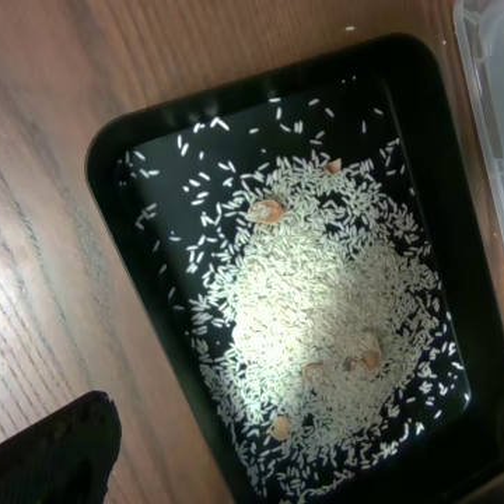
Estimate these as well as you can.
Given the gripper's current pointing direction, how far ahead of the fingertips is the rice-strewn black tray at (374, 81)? 0.224 m.
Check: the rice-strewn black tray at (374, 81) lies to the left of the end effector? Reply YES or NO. NO.
